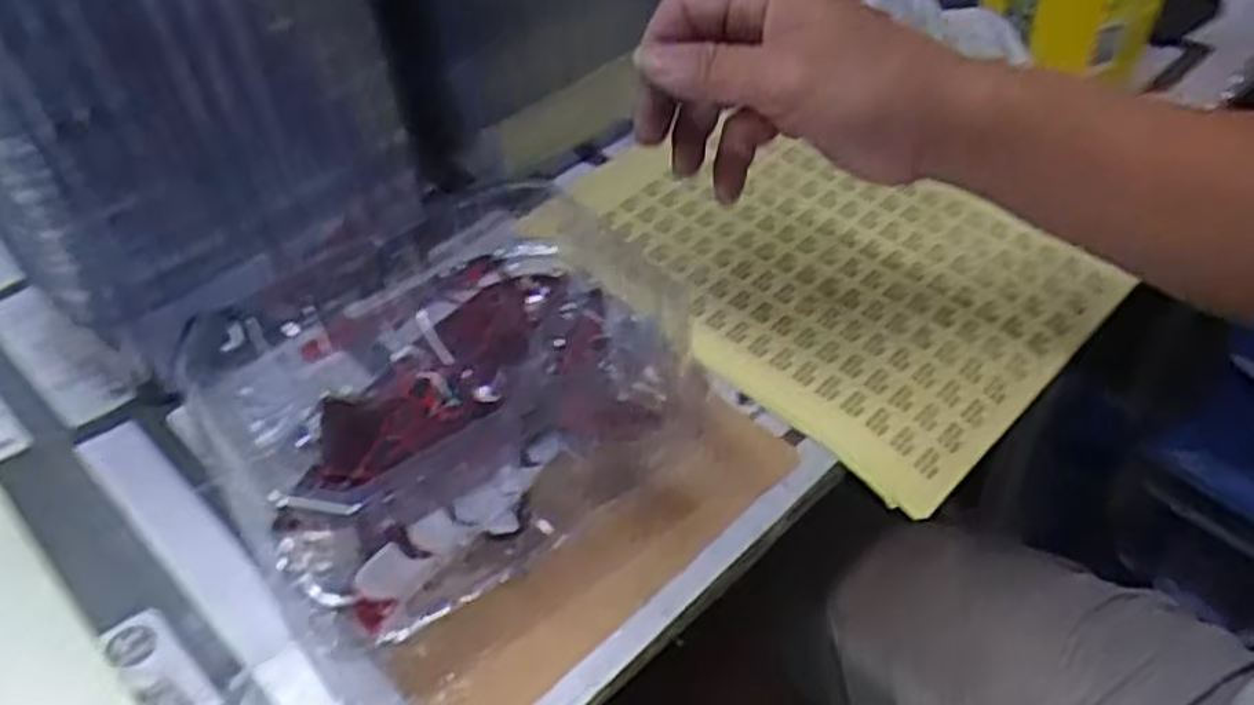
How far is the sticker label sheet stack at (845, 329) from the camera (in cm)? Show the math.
Endpoints: (560, 177), (960, 482)
Actual size ≈ 28.6 cm
Size in pixels = √((960 − 560)² + (482 − 177)²) = 503 px
Focal length ≈ 1010 px
Distance = focal length × actual size / size in pixels = 1010 × 28.6 / 503 = 57.4 cm
